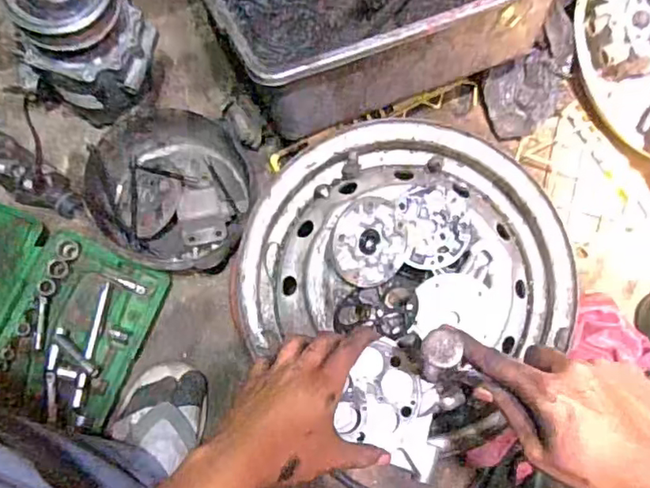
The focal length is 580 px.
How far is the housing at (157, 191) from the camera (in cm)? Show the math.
Opposite edges: (82, 191), (253, 191)
Real size ≈ 21.4 cm
Size in the image = 253 - 82 = 171 px
Distance = focal length · real size / size in the image = 580 · 21.4 / 171 = 72.6 cm
